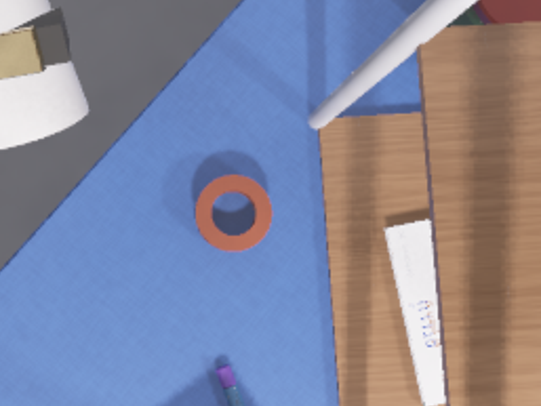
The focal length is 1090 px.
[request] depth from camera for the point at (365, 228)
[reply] 78.2 cm
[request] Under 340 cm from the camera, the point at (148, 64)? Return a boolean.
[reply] true
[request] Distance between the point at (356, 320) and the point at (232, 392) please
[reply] 10.1 cm
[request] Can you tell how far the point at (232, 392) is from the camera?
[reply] 76.4 cm
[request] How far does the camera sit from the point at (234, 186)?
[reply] 76.3 cm
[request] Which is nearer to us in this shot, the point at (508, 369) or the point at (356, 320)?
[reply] the point at (508, 369)
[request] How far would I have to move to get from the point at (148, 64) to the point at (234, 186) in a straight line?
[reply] 98.3 cm
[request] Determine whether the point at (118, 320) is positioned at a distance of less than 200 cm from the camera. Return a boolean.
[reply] true
